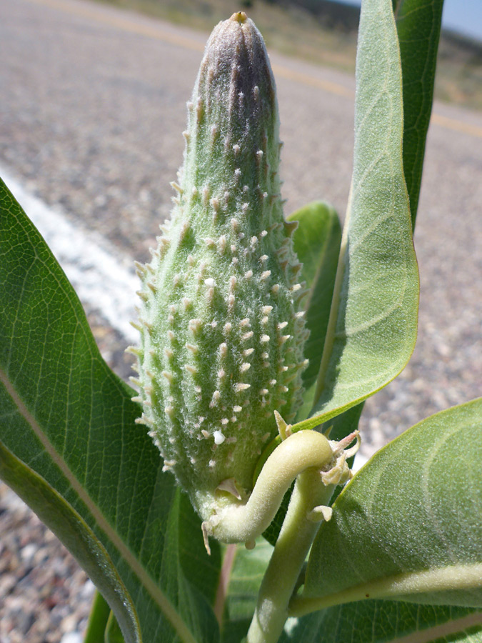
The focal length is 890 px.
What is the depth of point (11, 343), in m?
0.16
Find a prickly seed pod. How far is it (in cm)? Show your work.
Pixel: (223, 283)
Edges: (208, 516), (241, 12)
Apparent size = √((241 − 208)² + (516 − 12)²) = 505 px
True size ≈ 8.6 cm
Distance from the camera = focal length × true size / apparent size = 890 × 8.6 / 505 = 15.2 cm
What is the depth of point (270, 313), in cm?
15.1
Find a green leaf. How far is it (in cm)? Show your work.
Pixel: (318, 273)
Edges: (311, 400), (318, 201)
Apparent size = √((318 − 311)² + (400 − 201)²) = 199 px
True size ≈ 4.9 cm
Distance from the camera = focal length × true size / apparent size = 890 × 4.9 / 199 = 21.9 cm
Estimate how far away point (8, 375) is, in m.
0.16
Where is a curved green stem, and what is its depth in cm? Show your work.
Pixel: (268, 488)
Edges: (218, 539), (323, 435)
Apparent size = √((323 − 218)² + (539 − 435)²) = 148 px
True size ≈ 2.4 cm
Distance from the camera = focal length × true size / apparent size = 890 × 2.4 / 148 = 14.4 cm
